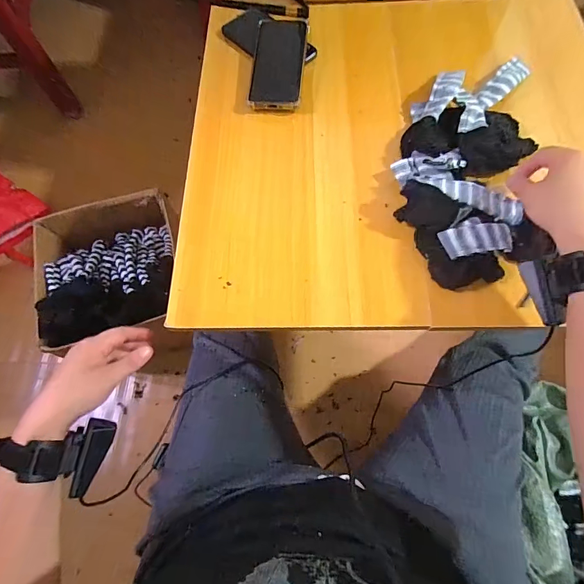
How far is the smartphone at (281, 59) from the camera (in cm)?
55.9
